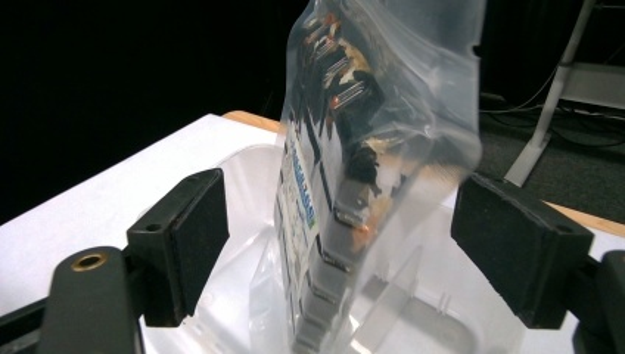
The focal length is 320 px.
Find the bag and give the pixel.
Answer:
[369, 148]

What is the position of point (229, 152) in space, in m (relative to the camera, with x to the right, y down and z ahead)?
(-0.118, -0.036, 0.461)

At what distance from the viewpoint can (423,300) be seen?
0.806 ft

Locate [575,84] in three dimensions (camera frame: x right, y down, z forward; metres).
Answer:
(0.999, -0.352, 1.199)

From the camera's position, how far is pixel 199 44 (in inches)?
52.27

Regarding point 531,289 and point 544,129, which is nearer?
point 531,289

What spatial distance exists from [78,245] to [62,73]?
0.910m

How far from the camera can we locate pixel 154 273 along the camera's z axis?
7.0 centimetres

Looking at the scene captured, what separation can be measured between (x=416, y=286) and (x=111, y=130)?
121.4cm

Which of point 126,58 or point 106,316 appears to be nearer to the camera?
point 106,316

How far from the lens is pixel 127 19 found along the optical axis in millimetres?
1093

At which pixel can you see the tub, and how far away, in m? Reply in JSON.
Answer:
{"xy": [243, 173], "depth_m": 0.292}

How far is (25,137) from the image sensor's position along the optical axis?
3.118 feet

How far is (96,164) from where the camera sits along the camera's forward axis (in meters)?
1.108

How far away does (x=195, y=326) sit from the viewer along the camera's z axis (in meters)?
0.255

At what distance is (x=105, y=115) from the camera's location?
110.4 cm

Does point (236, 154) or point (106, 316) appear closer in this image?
point (106, 316)

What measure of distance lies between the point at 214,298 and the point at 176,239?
0.228 meters
